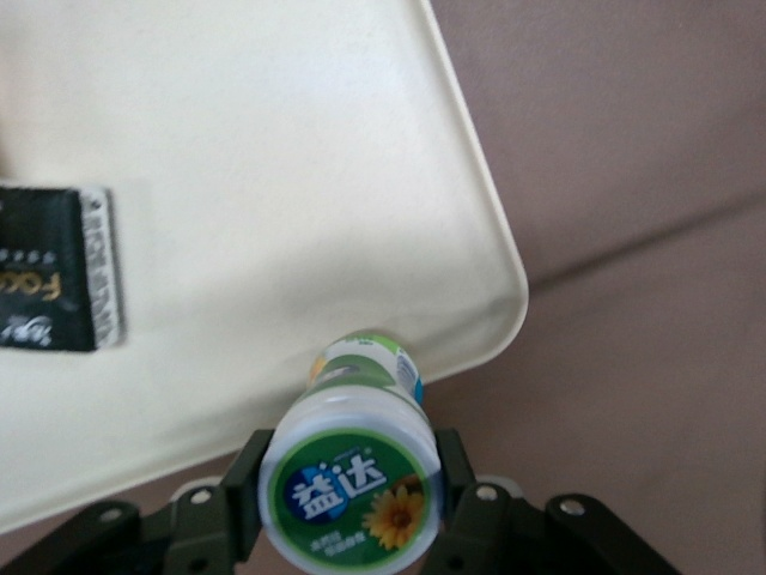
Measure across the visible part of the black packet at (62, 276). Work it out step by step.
Real span ≈ 7.1 cm
Opposite edges: (62, 188), (62, 351)
Apparent span = 351 − 188 = 163 px
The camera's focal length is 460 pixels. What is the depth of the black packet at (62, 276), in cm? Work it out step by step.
Distance from the camera = focal length × real span / apparent span = 460 × 7.1 / 163 = 20.0 cm
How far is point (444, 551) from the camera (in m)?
0.08
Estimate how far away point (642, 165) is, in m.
0.20
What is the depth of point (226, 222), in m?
0.21
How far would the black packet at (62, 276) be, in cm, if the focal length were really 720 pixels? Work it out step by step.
Distance from the camera = focal length × real span / apparent span = 720 × 7.1 / 163 = 31.4 cm
